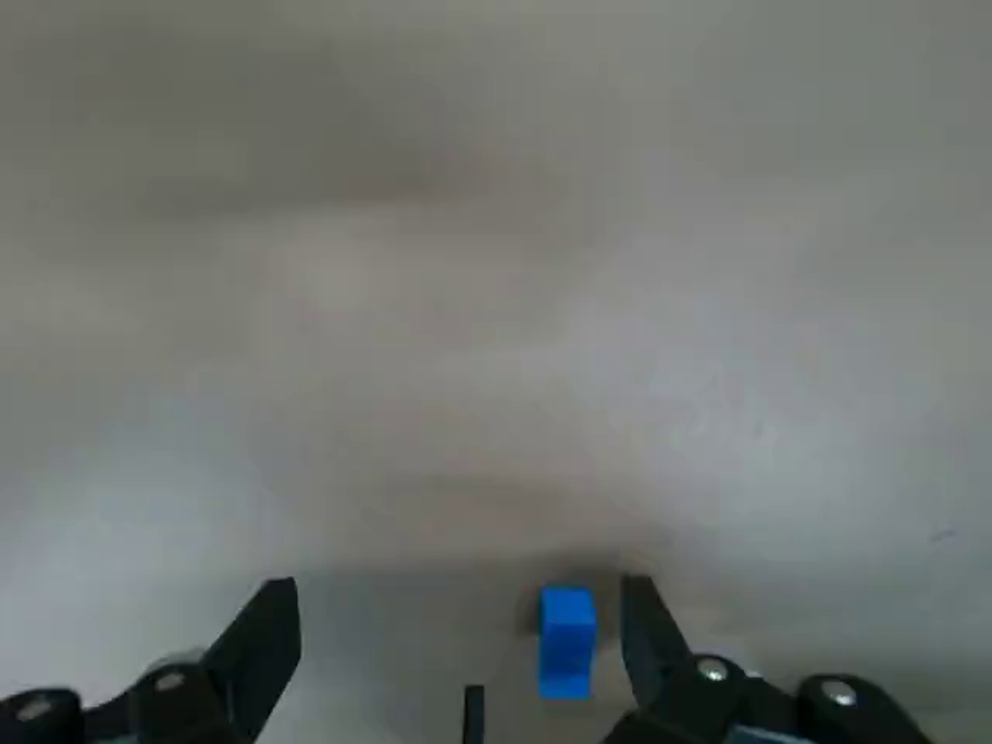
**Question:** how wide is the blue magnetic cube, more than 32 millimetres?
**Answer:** no

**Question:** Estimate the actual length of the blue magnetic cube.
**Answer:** ~40 millimetres

